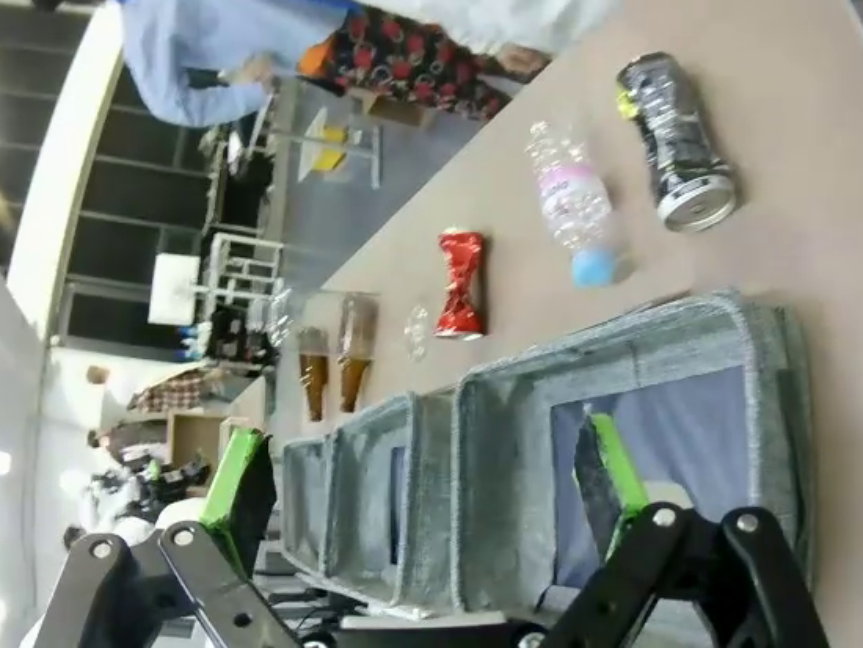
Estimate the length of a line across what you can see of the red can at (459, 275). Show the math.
Actual span ≈ 11.7 cm
Edges: (459, 231), (459, 336)
Apparent span = 336 - 231 = 105 px
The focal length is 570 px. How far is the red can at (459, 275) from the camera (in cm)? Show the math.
Depth = focal length * actual span / apparent span = 570 * 11.7 / 105 = 63.5 cm
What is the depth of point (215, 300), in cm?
513.9
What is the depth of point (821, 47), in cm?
27.6
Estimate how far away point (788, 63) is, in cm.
30.2
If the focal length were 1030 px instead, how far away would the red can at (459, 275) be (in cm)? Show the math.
Depth = focal length * actual span / apparent span = 1030 * 11.7 / 105 = 114.8 cm
